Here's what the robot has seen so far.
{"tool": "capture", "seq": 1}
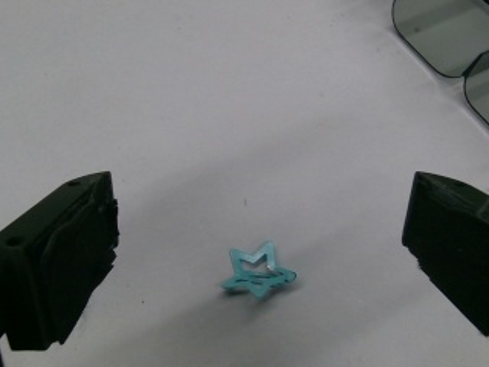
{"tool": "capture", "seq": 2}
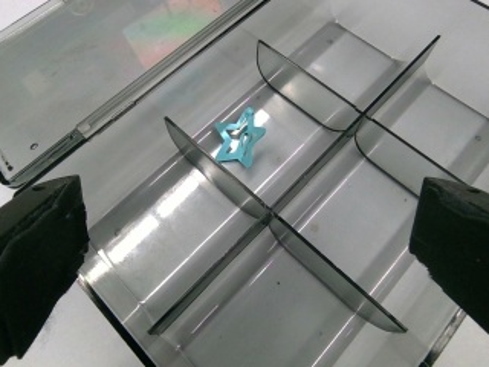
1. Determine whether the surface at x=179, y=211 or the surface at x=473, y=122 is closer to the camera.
The surface at x=179, y=211
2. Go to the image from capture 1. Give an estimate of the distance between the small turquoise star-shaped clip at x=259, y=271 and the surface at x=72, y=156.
Approx. 11.4 centimeters
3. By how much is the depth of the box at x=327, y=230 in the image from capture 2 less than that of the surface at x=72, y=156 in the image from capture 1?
2.6 centimeters
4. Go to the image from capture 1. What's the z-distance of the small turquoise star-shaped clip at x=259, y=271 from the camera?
Approx. 14.5 centimeters
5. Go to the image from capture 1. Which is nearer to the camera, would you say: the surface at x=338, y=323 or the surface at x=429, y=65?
The surface at x=338, y=323
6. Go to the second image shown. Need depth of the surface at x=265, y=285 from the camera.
Approx. 13.7 centimeters
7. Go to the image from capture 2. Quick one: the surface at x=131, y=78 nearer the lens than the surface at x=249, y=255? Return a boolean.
False
